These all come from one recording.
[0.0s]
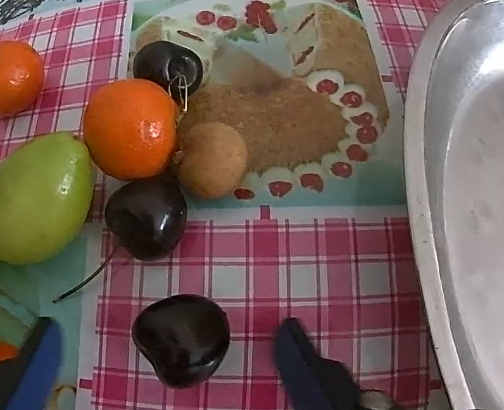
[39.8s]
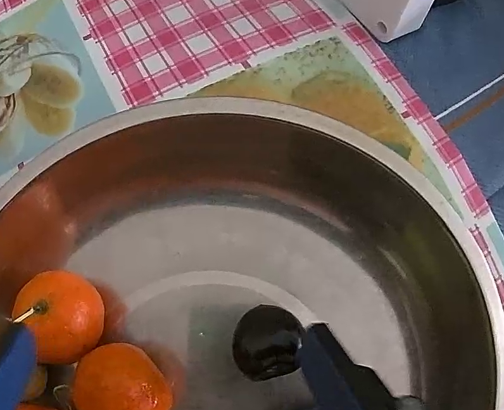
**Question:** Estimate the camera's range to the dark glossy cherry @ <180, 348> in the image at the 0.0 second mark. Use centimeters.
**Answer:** around 10.7 centimeters

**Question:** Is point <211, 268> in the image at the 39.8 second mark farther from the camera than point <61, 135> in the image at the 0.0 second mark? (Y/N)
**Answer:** Y

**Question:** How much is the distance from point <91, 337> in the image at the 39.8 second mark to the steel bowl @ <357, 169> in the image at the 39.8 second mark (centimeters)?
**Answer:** around 11.8 centimeters

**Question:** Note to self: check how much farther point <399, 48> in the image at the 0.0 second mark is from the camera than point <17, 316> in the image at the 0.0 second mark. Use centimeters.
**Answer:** around 3.9 centimeters

